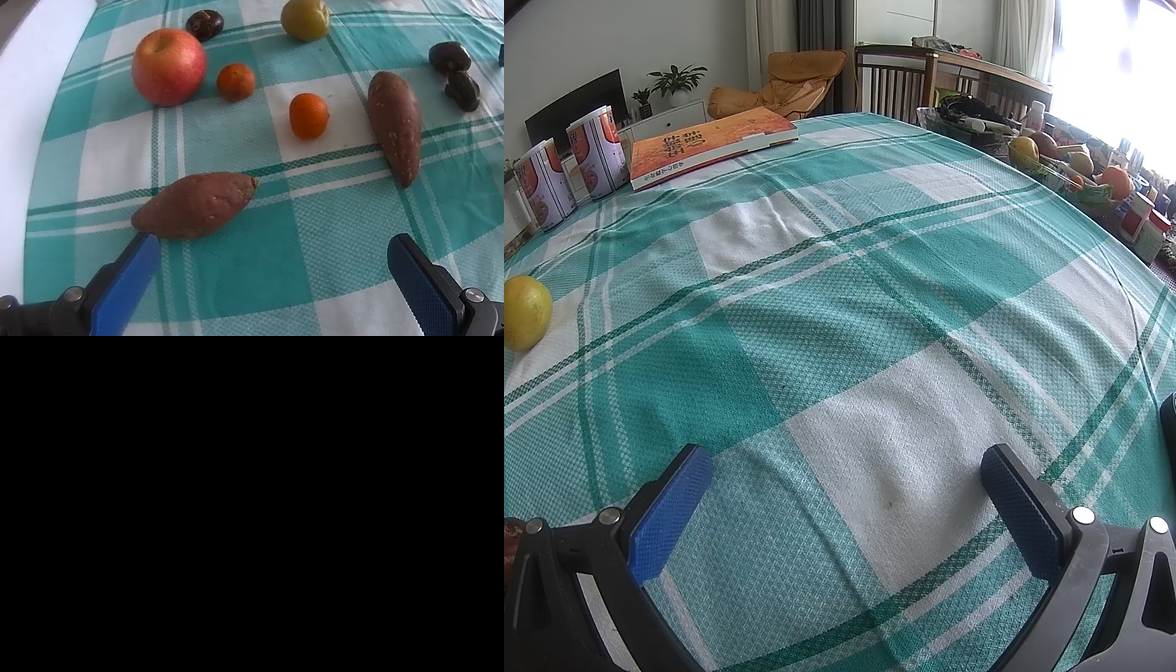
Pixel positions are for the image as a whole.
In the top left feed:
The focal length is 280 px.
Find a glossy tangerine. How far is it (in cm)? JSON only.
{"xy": [307, 116], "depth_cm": 18.6}
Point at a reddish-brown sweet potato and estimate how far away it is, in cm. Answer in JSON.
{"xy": [195, 205], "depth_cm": 15.0}
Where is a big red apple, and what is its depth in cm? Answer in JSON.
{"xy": [168, 66], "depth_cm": 19.2}
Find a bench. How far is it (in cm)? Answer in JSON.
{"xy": [256, 281], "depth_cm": 16.0}
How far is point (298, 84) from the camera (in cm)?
23.5
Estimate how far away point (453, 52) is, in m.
0.208
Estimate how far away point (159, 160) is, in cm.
20.5
